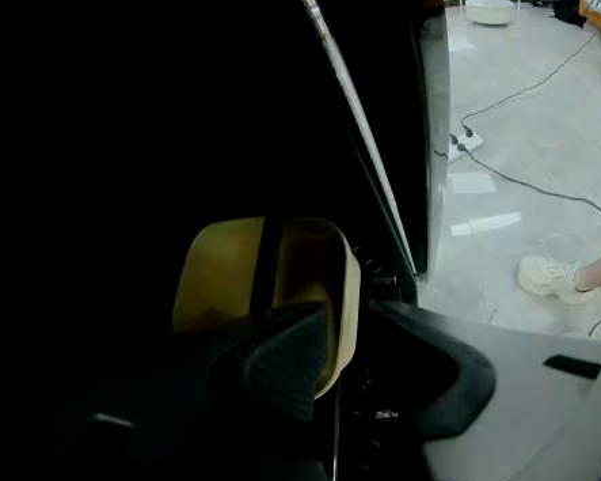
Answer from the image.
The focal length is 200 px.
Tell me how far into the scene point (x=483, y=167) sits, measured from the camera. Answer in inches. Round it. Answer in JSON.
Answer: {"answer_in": 28}
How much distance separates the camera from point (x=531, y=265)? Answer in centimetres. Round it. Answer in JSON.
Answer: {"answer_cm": 48}
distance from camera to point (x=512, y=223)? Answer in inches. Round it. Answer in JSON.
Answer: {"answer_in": 23}
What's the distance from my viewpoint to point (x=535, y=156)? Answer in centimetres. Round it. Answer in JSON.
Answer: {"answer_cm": 54}
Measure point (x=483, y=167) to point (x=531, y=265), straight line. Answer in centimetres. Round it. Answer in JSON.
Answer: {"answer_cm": 52}
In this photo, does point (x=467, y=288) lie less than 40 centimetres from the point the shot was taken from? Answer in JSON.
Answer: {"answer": false}
